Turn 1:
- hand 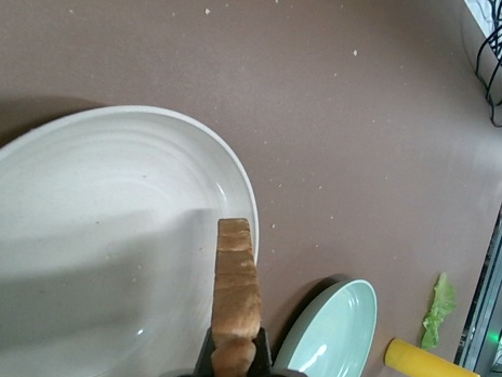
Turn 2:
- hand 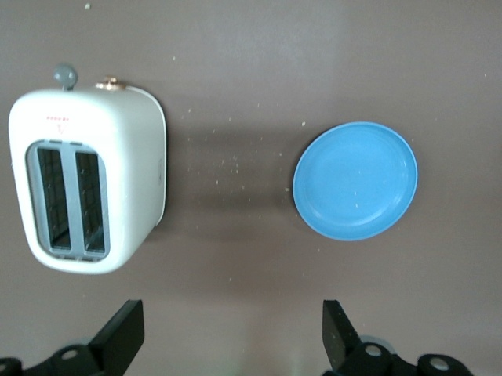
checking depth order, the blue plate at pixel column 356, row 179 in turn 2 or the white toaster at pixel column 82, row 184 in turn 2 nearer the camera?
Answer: The white toaster.
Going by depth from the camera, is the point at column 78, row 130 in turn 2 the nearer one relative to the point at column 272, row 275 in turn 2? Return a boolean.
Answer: True
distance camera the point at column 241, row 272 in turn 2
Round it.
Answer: 0.57 m.
